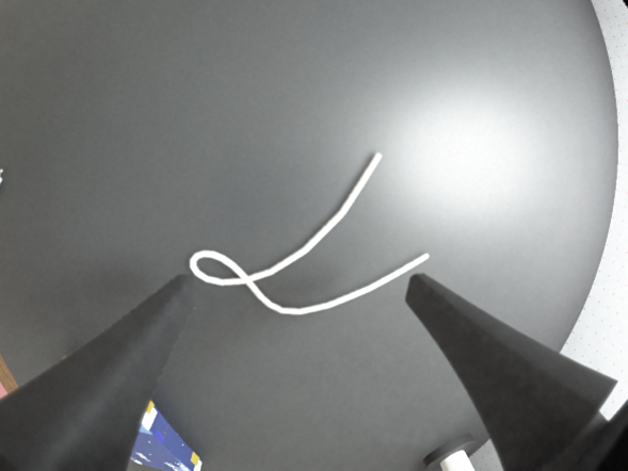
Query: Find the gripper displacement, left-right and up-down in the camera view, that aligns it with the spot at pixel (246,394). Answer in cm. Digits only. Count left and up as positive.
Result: (+3.8, -11.6)
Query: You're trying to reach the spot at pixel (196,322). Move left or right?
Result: left
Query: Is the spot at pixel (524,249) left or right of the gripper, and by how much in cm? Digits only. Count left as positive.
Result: -18.4
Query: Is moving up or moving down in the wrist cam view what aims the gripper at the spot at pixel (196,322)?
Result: down
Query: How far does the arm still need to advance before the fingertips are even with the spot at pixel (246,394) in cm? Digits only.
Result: 3.0
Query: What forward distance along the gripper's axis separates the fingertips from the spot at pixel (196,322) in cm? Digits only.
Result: 3.2
